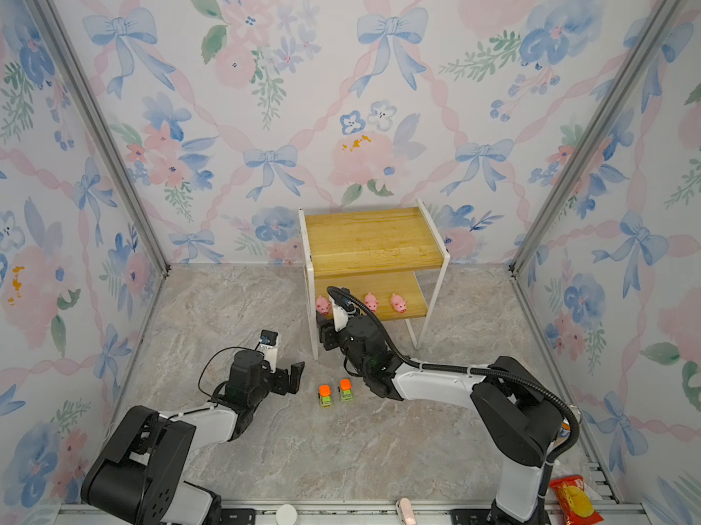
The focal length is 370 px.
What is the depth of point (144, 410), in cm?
50.5
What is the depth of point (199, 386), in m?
0.726
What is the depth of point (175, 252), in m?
1.225
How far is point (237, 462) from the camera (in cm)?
84.2
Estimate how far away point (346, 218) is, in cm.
86.1
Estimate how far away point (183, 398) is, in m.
0.939
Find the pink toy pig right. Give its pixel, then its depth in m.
(398, 303), 0.894 m
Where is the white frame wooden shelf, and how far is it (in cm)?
(397, 258), 78.2 cm
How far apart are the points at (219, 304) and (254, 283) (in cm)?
13.0
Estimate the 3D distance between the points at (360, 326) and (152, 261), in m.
0.823
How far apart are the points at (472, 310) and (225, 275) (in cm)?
78.2
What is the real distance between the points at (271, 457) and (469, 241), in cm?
87.5
